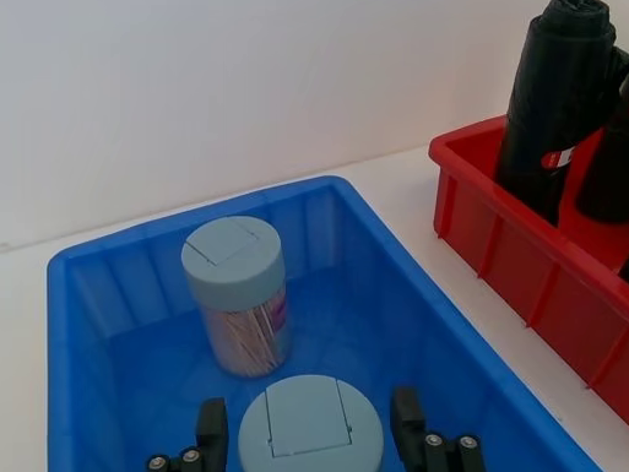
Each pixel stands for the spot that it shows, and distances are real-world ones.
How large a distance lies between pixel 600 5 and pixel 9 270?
1.301 ft

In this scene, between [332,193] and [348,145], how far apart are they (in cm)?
15.0

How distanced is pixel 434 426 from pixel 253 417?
11.6 centimetres

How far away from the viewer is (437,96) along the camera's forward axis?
43.7 cm

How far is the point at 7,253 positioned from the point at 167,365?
0.600ft

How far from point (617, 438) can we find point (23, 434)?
0.308 metres

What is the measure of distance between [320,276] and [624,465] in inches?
7.45

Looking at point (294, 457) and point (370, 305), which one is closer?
point (294, 457)

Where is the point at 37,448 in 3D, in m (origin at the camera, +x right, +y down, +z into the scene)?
(-0.147, 0.113, 0.244)

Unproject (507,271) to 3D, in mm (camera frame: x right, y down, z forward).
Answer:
(118, 22, 301)

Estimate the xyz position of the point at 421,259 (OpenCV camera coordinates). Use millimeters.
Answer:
(75, 17, 345)

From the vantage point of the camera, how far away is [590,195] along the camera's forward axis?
0.357m

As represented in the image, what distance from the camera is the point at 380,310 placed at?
10.68 inches

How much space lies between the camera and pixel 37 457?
0.240 m

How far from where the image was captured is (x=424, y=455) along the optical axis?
15.6 cm

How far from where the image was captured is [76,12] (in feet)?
0.946

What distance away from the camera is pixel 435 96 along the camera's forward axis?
0.436 m

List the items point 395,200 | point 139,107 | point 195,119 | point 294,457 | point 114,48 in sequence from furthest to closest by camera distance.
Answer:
point 395,200
point 195,119
point 139,107
point 114,48
point 294,457

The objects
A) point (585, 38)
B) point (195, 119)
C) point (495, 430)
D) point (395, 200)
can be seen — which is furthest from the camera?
point (395, 200)

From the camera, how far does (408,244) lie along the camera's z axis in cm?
35.9

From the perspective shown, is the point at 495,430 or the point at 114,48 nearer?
the point at 495,430

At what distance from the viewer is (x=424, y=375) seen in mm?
240

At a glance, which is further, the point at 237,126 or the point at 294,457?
the point at 237,126
